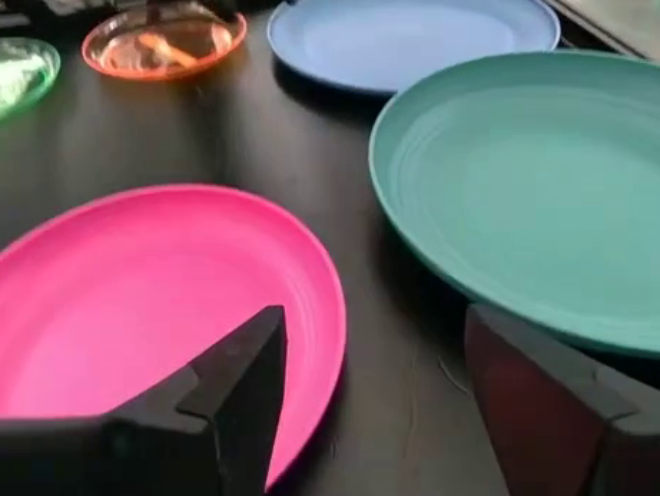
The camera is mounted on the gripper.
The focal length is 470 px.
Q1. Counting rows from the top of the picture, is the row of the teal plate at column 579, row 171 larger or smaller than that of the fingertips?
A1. The row number is smaller for the teal plate at column 579, row 171.

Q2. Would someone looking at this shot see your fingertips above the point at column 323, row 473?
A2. Yes.

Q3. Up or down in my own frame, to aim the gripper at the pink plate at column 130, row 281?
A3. Move the gripper down.

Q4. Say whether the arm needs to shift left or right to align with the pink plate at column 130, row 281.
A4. Pretty sure it's left.

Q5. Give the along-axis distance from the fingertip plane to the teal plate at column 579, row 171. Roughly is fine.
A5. Estimated 9in.

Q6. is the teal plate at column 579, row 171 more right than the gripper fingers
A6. yes

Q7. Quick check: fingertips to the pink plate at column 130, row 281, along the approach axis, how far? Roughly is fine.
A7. Looks like 6in.

